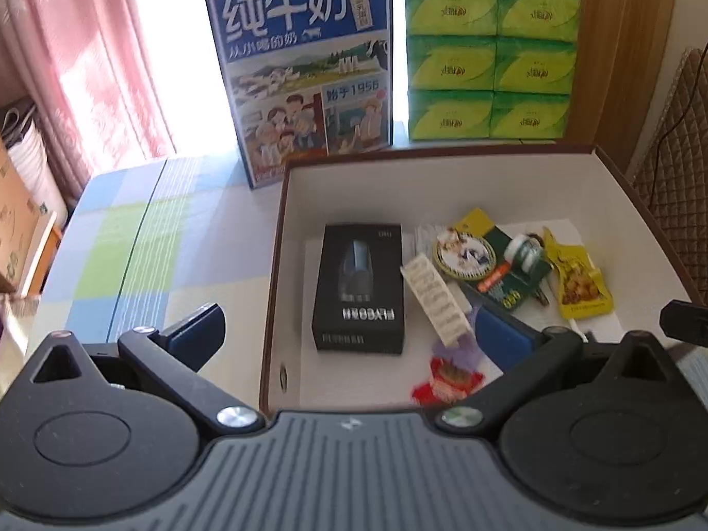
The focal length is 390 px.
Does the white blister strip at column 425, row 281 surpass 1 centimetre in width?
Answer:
Yes.
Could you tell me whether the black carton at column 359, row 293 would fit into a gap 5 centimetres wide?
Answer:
No.
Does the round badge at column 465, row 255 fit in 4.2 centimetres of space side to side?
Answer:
No.
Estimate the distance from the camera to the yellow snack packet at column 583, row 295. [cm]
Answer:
Approx. 34.6 centimetres.
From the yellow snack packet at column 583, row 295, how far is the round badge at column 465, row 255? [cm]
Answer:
Approx. 13.9 centimetres.
